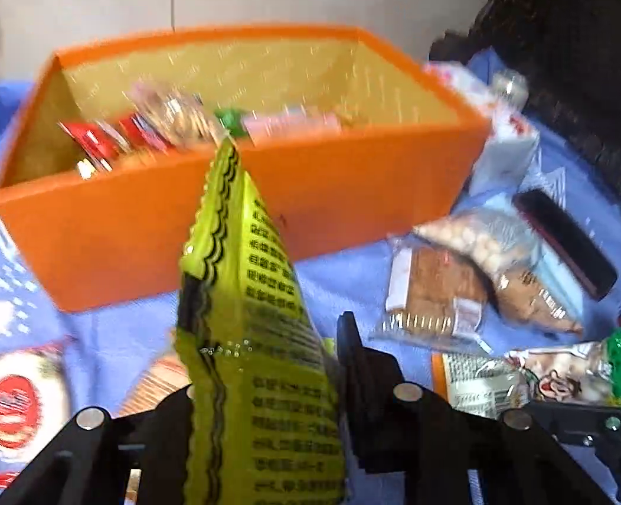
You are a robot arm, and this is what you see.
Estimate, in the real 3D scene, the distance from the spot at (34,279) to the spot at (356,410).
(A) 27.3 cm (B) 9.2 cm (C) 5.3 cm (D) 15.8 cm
(A) 27.3 cm

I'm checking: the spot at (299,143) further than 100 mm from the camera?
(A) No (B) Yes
(B) Yes

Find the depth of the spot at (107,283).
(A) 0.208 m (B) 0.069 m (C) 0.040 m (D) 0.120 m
(A) 0.208 m

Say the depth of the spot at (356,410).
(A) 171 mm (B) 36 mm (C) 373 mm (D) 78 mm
(D) 78 mm

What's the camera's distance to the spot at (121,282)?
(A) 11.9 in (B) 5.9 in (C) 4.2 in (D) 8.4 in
(D) 8.4 in

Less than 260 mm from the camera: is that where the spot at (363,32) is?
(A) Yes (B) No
(B) No

